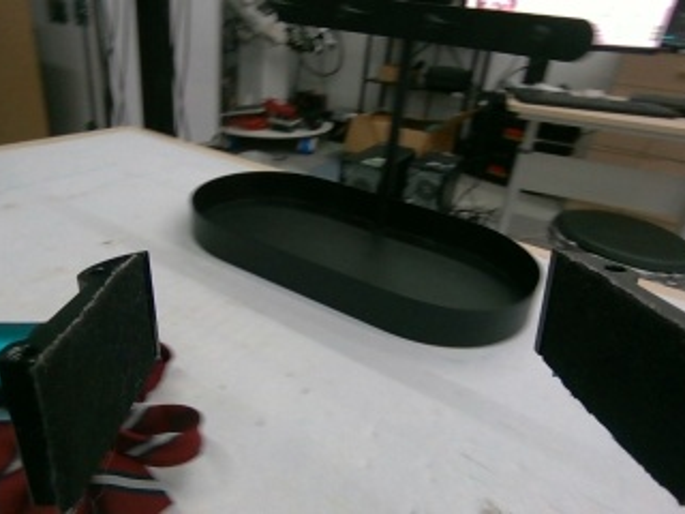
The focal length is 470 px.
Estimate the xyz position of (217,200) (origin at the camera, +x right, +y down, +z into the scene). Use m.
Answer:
(-0.123, -0.056, 0.447)

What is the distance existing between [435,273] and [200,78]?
7.814ft

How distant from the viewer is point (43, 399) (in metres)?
0.06

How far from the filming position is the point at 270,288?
0.33 meters

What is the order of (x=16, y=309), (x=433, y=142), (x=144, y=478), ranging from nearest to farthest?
(x=144, y=478), (x=16, y=309), (x=433, y=142)

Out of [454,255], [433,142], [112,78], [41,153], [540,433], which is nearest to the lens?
[540,433]

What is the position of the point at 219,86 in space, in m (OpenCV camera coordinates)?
(-0.695, -0.958, 2.559)

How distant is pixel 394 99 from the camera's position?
0.39 m

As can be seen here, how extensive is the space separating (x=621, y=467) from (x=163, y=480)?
0.693 ft

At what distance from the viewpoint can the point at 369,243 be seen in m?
0.42

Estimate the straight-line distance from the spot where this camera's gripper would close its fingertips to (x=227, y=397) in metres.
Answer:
0.15

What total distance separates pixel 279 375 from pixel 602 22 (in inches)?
68.83

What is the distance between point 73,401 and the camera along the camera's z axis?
0.07m

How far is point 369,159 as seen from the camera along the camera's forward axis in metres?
1.78

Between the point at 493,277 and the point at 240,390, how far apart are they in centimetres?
23.6

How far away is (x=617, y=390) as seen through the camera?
0.08 m

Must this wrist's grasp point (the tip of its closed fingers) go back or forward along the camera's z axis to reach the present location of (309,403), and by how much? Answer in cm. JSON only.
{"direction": "forward", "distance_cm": 12.8}

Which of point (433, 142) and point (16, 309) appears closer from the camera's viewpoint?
point (16, 309)

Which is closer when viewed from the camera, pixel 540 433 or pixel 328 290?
pixel 540 433

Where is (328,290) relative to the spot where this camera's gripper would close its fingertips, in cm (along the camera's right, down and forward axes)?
(-0.8, 1.6, 20.4)

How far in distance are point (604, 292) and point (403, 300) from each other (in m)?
0.21

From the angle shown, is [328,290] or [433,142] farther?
[433,142]

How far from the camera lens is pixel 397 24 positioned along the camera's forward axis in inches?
13.71

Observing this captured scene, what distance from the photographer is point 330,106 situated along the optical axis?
145.09 inches

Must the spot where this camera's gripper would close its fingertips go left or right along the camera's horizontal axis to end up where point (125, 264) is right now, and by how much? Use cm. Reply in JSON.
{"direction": "left", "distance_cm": 3.9}

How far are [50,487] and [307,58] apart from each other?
3894 mm

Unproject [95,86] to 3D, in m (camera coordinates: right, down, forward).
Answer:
(-1.097, -0.757, 1.959)
